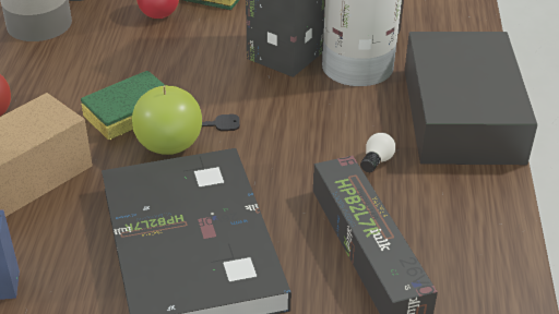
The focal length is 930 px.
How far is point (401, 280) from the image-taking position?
2.750ft

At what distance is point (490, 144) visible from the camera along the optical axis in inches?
39.57

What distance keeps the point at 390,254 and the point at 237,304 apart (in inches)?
5.87

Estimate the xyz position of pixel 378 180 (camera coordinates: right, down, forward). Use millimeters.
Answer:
(105, 25, 1002)

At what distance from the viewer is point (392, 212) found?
96.5 cm

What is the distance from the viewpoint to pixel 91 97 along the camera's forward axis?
1069 mm

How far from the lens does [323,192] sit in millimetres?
950

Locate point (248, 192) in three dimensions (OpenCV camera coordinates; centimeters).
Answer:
(-3.2, 3.6, 94.5)

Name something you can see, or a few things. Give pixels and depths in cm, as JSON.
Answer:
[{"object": "key", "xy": [224, 122], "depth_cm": 107.3}, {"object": "bulb", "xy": [378, 151], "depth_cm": 100.2}]

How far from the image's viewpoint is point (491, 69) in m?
1.064

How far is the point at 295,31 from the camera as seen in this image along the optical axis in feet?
3.629

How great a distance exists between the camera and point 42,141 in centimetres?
94.2
